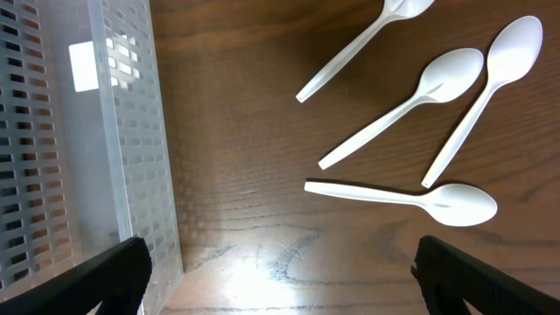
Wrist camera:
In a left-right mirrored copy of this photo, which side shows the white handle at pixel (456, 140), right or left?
Left
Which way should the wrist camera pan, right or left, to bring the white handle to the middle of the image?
Right
